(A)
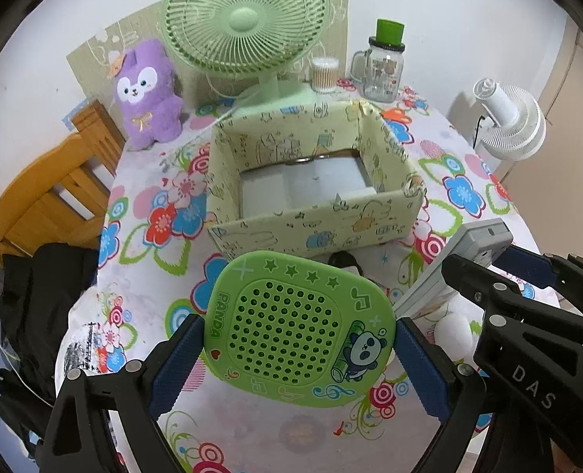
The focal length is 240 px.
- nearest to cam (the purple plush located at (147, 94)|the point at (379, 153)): The point at (379, 153).
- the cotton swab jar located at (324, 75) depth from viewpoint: 41.4 centimeters.
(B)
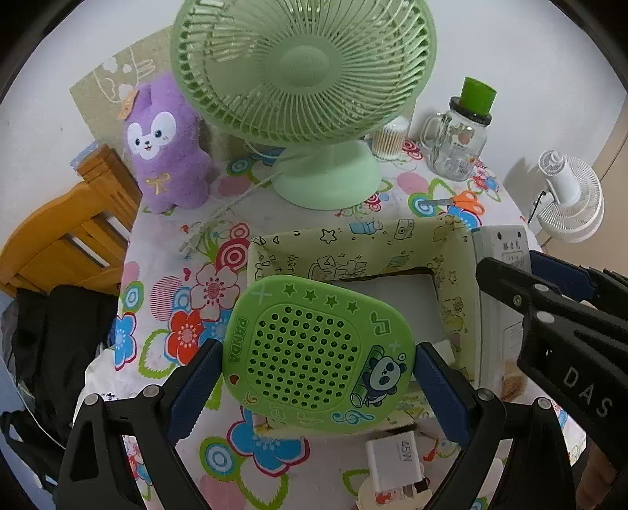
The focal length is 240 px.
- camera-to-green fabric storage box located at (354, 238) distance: 19.8 centimeters.
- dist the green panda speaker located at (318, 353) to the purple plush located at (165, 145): 33.2 centimeters.
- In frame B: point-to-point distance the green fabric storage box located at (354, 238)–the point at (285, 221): 15.2 centimeters.
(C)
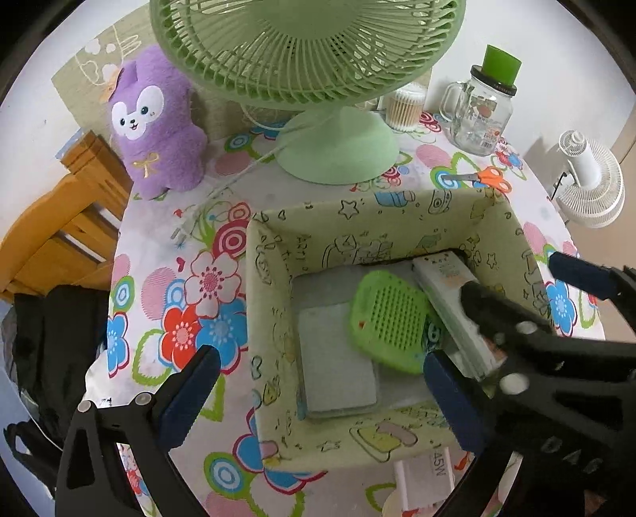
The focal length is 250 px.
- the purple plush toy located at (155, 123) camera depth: 19.9 centimeters.
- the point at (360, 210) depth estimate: 15.1 centimeters.
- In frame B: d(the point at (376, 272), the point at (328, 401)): 17.0 centimeters.
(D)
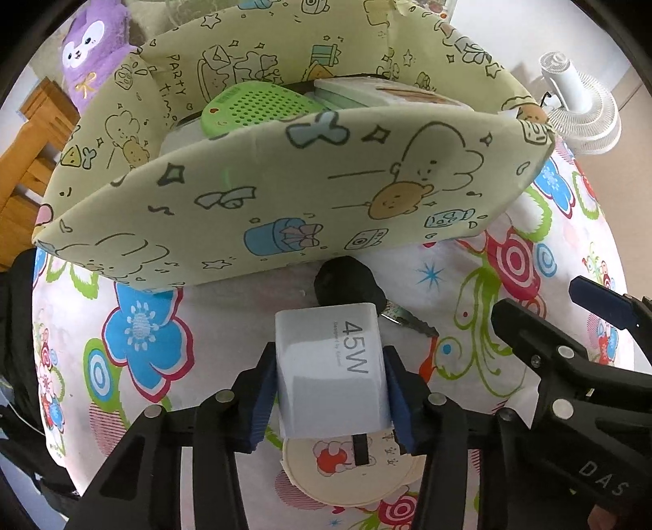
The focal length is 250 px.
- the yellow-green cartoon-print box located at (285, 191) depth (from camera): 6.0 centimeters.
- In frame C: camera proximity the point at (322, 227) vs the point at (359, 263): The point at (322, 227).
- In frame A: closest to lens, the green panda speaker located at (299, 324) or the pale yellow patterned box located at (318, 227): The green panda speaker.
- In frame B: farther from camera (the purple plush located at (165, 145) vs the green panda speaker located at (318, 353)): The purple plush.
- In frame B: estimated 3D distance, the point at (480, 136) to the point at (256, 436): 50.2 centimeters.
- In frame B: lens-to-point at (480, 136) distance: 26.5 centimeters.
